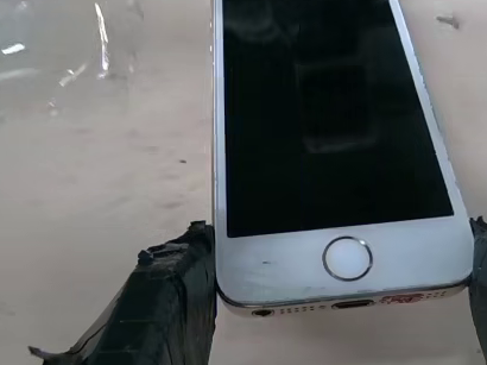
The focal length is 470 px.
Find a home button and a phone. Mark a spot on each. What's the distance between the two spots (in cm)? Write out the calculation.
Home button: at (347, 257), depth ~ 9.7 cm
Phone: at (334, 109), depth ~ 11.8 cm
Gap across the image ~ 3.5 cm
Depth gap = 11.8 - 9.7 = 2.1 cm
Total distance = sqrt(gap across the image**2 + depth gap**2) = sqrt(3.5**2 + 2.1**2) = 4.1 cm
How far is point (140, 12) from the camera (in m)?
0.156
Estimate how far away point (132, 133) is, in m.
0.140
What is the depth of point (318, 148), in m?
0.112
